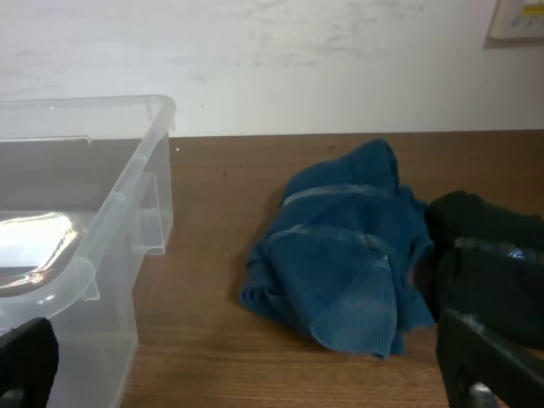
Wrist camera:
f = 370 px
1. Must the end effector translate rightward to align with the container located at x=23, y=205? Yes or no?
no
